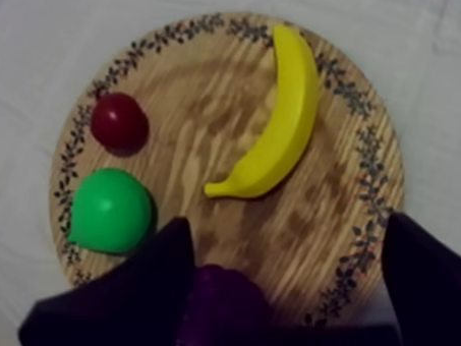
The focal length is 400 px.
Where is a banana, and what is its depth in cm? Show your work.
Position in the image: (295, 107)
Edge pixels: (242, 197), (308, 45)
Span in the image = √((308 − 242)² + (197 − 45)²) = 166 px
True span ≈ 14.0 cm
Depth = focal length × true span / span in the image = 400 × 14.0 / 166 = 33.7 cm
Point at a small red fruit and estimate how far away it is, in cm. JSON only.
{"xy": [118, 121], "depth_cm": 32.0}
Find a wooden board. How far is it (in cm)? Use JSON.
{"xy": [348, 92], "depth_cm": 34.2}
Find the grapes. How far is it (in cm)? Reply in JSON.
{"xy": [220, 305], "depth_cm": 25.8}
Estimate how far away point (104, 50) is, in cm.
39.6
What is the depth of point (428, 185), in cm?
31.0
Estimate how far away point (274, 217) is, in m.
0.326
